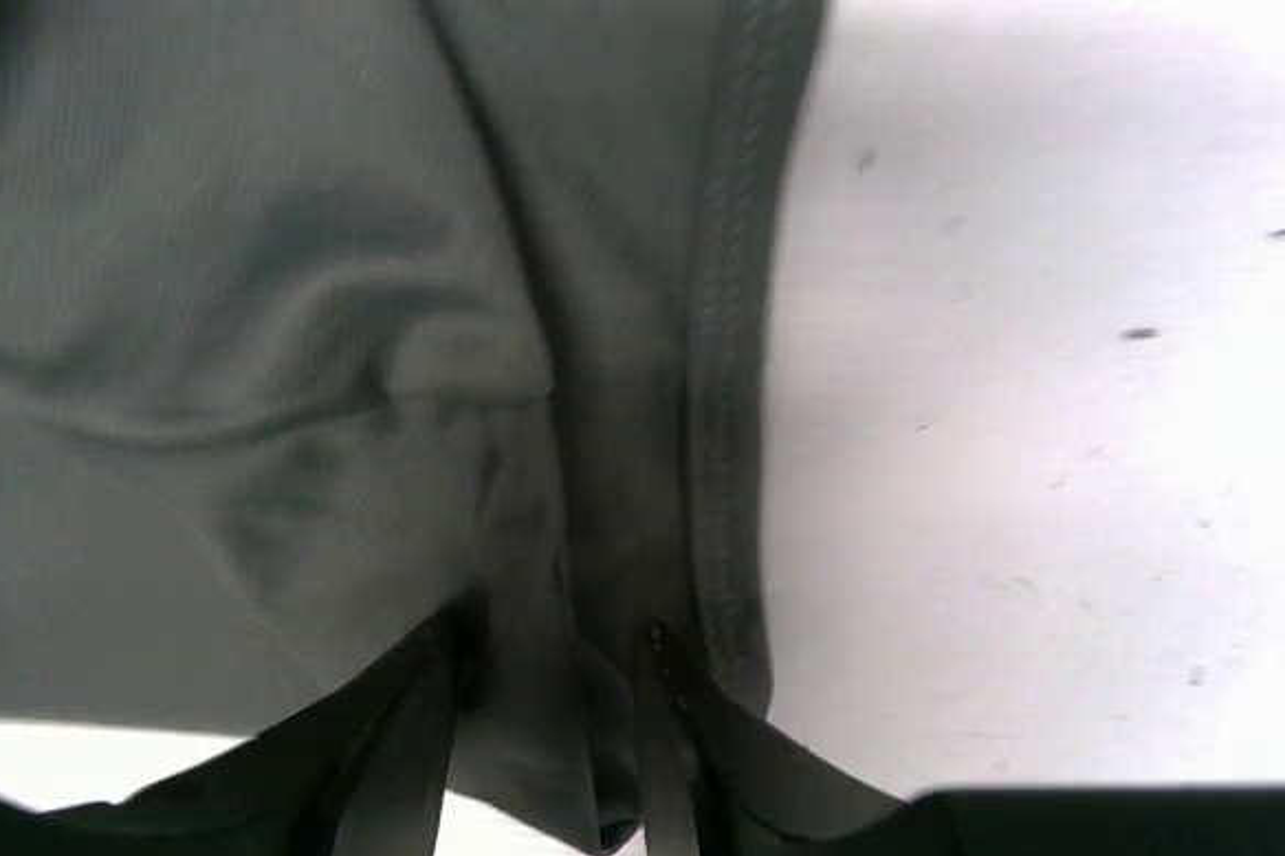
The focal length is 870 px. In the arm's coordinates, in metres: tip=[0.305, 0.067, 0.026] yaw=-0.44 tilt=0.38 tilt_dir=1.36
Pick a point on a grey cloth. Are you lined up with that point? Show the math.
Grey cloth: at (313, 324)
Going straight down, the gripper lands at: (548, 620)
Error right in the picture ≈ -0.037 m
Error up in the picture ≈ 0.051 m
Picture right, in the arm's axes = (cos(yaw), sin(yaw)) = (cos(-0.44), sin(-0.44)) = (0.905, -0.426)
Picture up, in the arm's axes = (-sin(yaw), cos(yaw)) = (0.426, 0.905)
Move = error right · picture right + error up · picture up = -0.037 · (0.905, -0.426) + 0.051 · (0.426, 0.905) = (-0.012, 0.062) m
Goal = tip + move = (0.305, 0.067) + (-0.012, 0.062) = (0.293, 0.129) m
Length of the move = √((-0.012)² + 0.062²) = 0.063 m
Lined up (within 0.02 m)? 0.063 ≥ 0.02, so no
